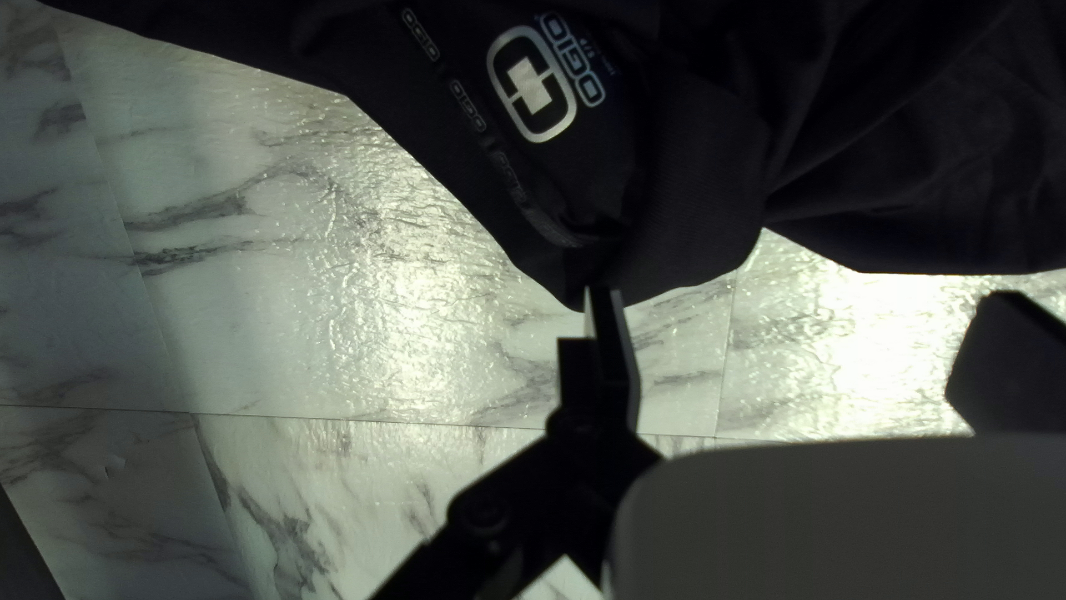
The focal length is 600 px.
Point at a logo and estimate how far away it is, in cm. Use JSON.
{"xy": [527, 75], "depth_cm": 20.8}
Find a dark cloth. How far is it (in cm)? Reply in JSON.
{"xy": [849, 124], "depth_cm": 21.5}
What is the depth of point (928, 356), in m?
0.292
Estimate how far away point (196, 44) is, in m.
0.256
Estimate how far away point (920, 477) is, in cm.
7.2
